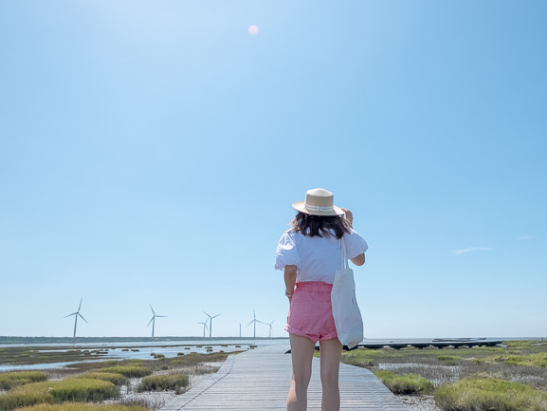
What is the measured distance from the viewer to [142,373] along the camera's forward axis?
24.4m

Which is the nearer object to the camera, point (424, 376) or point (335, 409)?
point (335, 409)

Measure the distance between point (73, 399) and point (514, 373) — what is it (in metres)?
18.6

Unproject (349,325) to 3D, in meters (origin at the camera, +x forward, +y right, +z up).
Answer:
(3.27, 0.56, -0.89)

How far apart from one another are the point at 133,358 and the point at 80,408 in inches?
1292

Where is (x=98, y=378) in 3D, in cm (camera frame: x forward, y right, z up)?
(1982, -730, -739)

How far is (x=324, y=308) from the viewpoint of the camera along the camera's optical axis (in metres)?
3.38

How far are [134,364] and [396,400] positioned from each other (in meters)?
24.1

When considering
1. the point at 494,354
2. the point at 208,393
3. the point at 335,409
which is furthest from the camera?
the point at 494,354

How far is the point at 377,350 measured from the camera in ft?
149

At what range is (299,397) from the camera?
3350 millimetres

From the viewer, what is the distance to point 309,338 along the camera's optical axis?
11.2ft

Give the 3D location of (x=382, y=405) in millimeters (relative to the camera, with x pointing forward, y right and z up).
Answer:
(7813, 1953, -3590)

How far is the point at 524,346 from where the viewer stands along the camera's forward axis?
55324 millimetres

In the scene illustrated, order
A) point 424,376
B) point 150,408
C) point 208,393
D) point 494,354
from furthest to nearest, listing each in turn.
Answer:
point 494,354 → point 424,376 → point 150,408 → point 208,393

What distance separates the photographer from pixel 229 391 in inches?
401

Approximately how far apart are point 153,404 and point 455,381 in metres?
11.7

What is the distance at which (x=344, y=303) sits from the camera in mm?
3320

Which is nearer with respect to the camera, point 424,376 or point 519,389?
point 519,389

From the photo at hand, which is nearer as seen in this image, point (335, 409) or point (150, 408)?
point (335, 409)

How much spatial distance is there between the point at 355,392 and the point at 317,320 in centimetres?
718

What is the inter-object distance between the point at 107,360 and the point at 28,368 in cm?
718

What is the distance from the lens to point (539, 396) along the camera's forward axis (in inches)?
438
